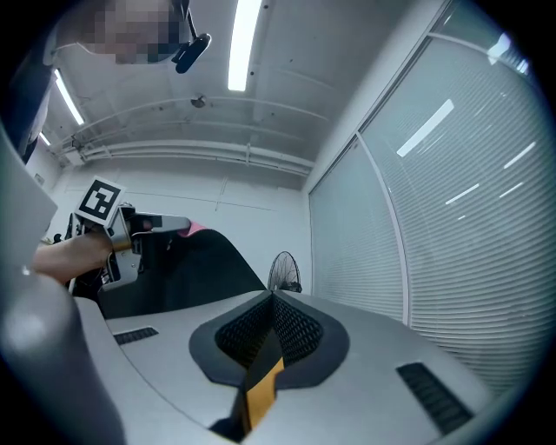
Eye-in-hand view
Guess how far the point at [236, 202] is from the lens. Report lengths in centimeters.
About 185.0 centimeters.

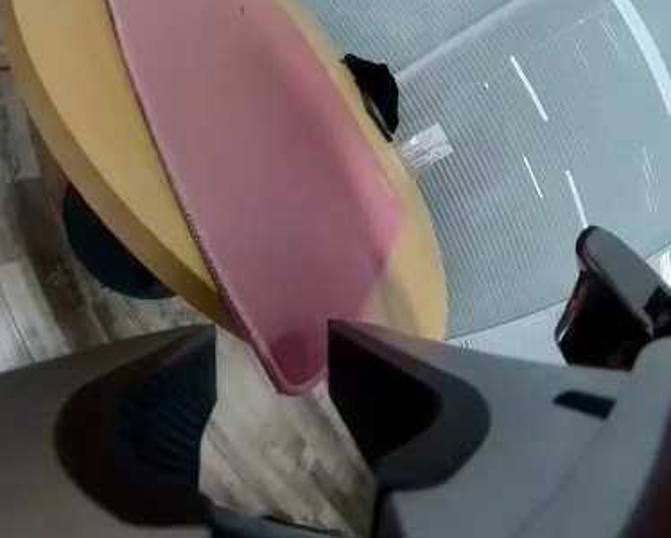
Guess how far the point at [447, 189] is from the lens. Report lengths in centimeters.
About 96.7 centimeters.

